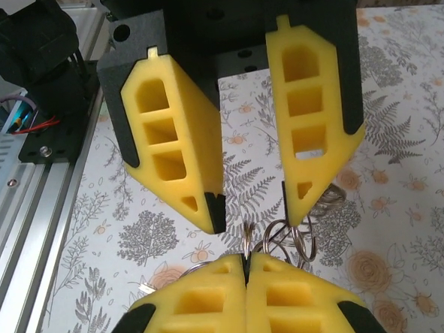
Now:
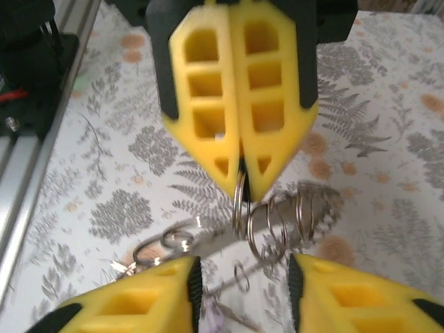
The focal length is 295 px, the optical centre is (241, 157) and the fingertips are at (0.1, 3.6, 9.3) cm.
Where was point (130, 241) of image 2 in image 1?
[156, 263]
